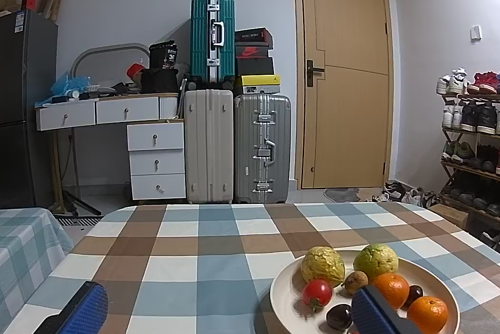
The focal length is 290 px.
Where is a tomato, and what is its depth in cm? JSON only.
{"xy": [316, 295], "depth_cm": 26.3}
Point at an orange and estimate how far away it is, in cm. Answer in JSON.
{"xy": [427, 312], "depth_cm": 20.4}
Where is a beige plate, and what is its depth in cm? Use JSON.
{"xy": [308, 327], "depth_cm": 24.8}
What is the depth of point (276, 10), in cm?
197.9
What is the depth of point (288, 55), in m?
2.103
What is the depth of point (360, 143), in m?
2.385
